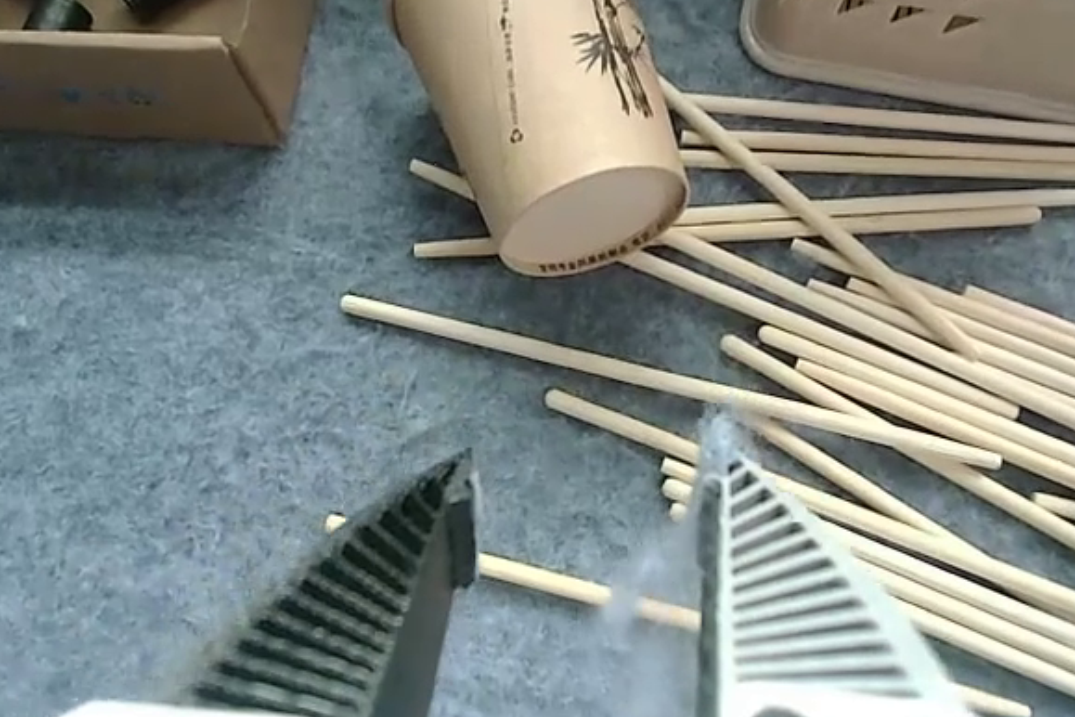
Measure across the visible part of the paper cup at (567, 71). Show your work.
Real size: about 5.8 cm
Edge pixels: (435, 106), (649, 51)
Size in pixels = sqrt((649 - 435)^2 + (106 - 51)^2) = 221 px
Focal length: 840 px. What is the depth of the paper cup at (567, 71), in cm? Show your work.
Distance from the camera = focal length * real size / size in pixels = 840 * 5.8 / 221 = 22.0 cm
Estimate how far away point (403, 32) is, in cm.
23.8
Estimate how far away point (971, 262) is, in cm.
25.1
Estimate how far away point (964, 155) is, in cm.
25.8
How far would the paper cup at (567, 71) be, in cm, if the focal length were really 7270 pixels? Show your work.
Distance from the camera = focal length * real size / size in pixels = 7270 * 5.8 / 221 = 190.8 cm
